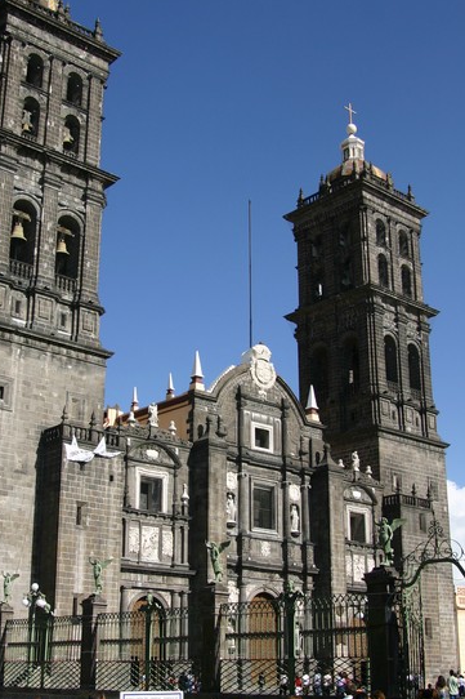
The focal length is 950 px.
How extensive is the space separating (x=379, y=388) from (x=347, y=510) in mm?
6917

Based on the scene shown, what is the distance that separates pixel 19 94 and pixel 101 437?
47.1ft

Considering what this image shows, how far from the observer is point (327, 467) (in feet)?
134

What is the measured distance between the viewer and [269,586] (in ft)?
124

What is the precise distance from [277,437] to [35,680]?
1891 cm

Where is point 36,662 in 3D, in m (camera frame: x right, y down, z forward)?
(-4.88, 7.79, 23.36)

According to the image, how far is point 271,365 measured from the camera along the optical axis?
41.5 m

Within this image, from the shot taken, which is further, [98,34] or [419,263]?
[419,263]

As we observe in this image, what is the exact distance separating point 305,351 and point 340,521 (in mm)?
12554

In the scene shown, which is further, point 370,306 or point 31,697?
point 370,306

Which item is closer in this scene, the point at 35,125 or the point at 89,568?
the point at 89,568

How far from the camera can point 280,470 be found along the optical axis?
3994cm

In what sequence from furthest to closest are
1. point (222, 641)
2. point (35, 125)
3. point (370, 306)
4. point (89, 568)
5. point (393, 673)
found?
point (370, 306), point (35, 125), point (89, 568), point (222, 641), point (393, 673)

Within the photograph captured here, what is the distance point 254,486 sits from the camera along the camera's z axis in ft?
127

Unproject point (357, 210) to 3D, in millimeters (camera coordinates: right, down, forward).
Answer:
(6523, -7230, 49896)

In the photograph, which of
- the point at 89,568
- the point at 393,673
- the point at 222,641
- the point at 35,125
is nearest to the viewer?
the point at 393,673

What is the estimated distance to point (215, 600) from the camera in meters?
20.6

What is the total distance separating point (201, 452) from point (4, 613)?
41.7 feet

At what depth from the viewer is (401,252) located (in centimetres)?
5125

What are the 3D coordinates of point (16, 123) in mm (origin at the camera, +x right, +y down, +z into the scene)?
(-8463, -8838, 36978)

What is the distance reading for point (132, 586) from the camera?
33045mm

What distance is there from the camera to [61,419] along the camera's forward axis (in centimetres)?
3385

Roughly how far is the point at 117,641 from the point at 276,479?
18653mm
